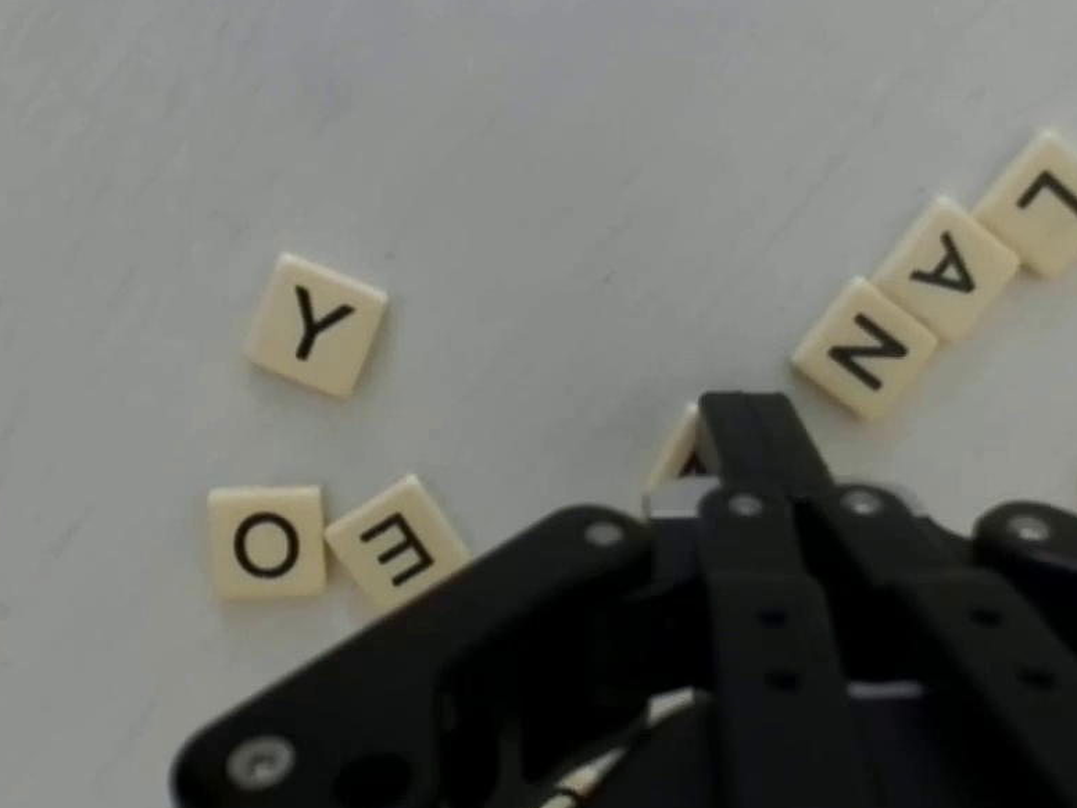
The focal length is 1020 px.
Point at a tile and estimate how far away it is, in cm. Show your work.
Pixel: (318, 320)
Endpoints: (261, 305), (371, 348)
Size in pixels = sqrt((371 - 261)^2 + (348 - 305)^2) = 118 px
Physical size: about 1.9 cm
Distance = focal length * physical size / size in pixels = 1020 * 1.9 / 118 = 16.4 cm
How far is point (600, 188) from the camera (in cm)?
16.8
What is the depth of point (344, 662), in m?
0.098
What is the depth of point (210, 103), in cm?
16.0
